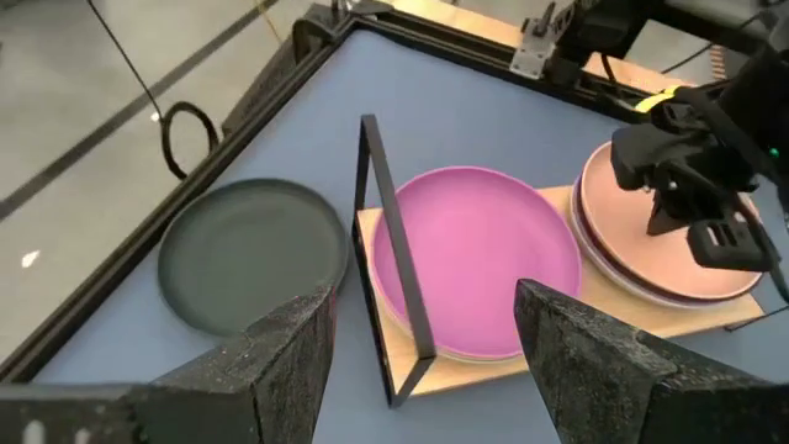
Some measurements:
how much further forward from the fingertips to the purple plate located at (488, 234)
28.7 centimetres.

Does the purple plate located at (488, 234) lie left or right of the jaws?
My answer: right.

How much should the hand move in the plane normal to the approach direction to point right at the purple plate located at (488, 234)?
Aligning the claw with the purple plate located at (488, 234) in the gripper's own frame takes 8.2 centimetres to the right and 9.4 centimetres down.

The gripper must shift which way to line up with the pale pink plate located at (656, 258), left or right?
I'm going with right.

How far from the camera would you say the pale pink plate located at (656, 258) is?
Its depth is about 42.4 centimetres.

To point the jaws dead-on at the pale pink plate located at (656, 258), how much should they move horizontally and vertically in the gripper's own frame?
The gripper should go 26.6 centimetres to the right and 12.2 centimetres down.

